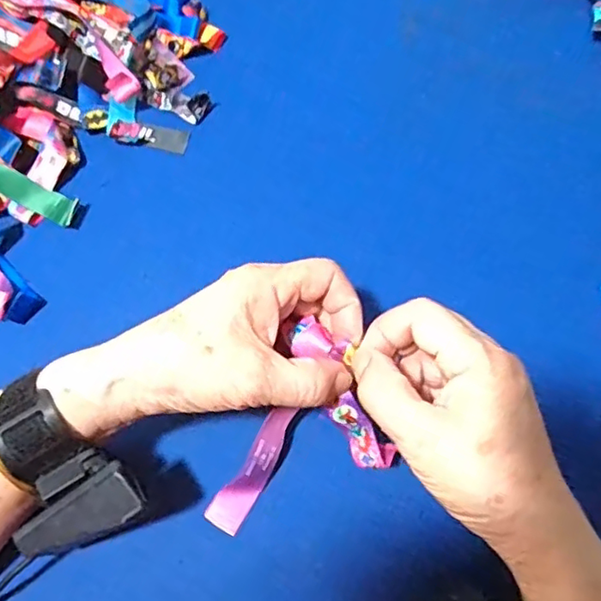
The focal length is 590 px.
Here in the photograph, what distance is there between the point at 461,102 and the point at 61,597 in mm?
456

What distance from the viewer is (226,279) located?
304mm

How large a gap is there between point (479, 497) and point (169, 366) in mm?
157

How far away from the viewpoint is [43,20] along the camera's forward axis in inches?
17.09

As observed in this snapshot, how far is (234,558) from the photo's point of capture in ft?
1.12

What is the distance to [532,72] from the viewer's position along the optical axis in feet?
1.61

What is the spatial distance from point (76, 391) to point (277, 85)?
0.998ft

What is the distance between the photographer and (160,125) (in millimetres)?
441

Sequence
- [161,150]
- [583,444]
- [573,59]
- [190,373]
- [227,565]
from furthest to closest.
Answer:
[573,59] > [161,150] > [583,444] > [227,565] > [190,373]

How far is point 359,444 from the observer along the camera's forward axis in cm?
34.2

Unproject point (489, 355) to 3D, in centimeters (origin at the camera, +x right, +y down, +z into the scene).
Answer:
(9.0, 2.6, 28.0)

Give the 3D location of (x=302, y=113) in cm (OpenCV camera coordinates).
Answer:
(0.2, -15.1, 47.3)

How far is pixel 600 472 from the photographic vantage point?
1.221 ft

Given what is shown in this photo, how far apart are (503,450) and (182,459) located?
0.19 metres

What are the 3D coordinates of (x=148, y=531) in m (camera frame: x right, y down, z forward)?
(-0.089, 0.135, 0.342)

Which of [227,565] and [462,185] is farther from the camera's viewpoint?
[462,185]

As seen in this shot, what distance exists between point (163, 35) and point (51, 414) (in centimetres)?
31.5

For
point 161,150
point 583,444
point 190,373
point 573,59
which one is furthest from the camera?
point 573,59

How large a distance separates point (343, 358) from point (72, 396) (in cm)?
14.0

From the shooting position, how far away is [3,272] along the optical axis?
15.45 inches

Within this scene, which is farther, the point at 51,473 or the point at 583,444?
the point at 583,444

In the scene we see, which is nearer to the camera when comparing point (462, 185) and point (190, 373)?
point (190, 373)

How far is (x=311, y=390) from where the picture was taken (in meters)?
0.29
